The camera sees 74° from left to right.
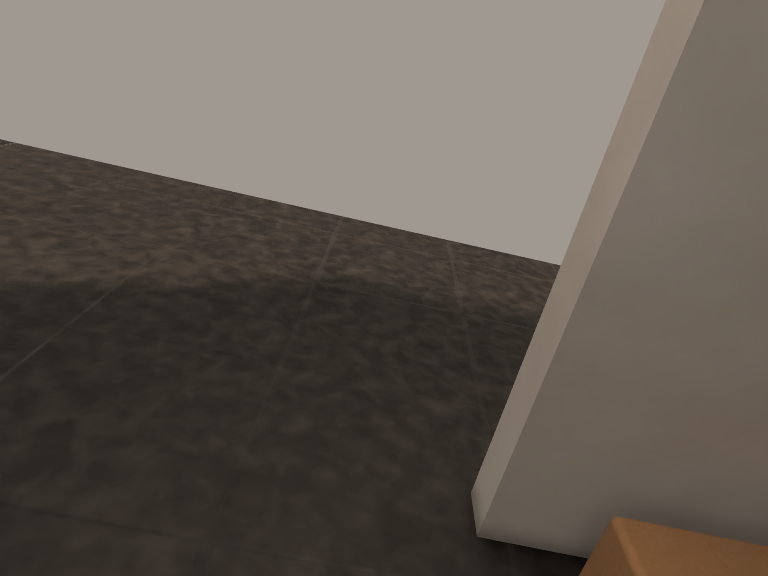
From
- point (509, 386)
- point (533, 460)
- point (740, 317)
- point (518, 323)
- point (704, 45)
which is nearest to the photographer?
point (704, 45)

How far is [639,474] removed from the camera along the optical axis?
0.668 meters

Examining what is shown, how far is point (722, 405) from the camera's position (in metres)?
0.618

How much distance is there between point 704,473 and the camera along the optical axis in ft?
2.173

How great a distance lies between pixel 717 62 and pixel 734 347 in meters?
0.313

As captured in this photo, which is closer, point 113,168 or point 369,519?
point 369,519

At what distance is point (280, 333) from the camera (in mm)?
1092

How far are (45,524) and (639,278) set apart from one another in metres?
0.738

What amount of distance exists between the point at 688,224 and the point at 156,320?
36.71 inches

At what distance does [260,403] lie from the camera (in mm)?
880

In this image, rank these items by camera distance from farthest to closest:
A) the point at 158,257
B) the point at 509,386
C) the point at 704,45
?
the point at 158,257 → the point at 509,386 → the point at 704,45

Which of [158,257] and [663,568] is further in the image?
[158,257]

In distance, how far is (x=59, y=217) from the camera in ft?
4.482

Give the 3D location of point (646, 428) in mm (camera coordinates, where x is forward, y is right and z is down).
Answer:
(637, 326, 174)

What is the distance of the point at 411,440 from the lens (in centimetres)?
87.9

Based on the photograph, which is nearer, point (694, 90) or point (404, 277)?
point (694, 90)

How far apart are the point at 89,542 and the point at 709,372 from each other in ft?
2.463

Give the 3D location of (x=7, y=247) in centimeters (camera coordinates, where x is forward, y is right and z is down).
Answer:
(116.6, -85.5, -9.2)

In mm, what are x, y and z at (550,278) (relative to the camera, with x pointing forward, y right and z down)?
(1784, 578, -33)

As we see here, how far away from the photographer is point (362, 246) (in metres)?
1.665

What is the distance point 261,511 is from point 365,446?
8.18 inches

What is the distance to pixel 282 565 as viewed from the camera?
62.6 cm

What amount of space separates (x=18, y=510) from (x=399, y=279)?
104.0cm
